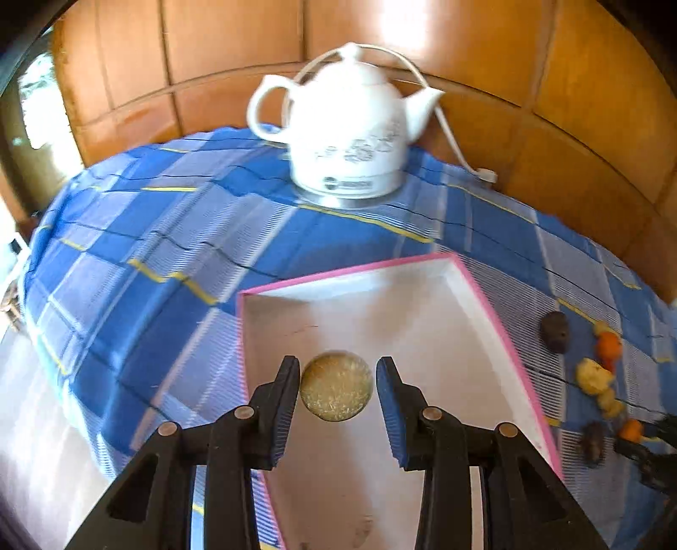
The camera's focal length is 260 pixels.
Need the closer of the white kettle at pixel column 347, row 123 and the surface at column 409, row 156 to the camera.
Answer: Looks like the white kettle at pixel column 347, row 123.
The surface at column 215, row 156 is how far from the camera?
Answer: Depth: 16.0 in.
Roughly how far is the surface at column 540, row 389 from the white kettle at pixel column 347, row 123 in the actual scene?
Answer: Just about 12.5 in.
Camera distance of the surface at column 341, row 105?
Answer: Roughly 8.4 in from the viewpoint.
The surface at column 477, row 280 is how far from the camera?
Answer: The depth is 9.4 in.
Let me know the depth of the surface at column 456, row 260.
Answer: 8.4 in or so.
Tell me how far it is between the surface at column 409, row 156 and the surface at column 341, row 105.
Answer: Approximately 8.9 in.
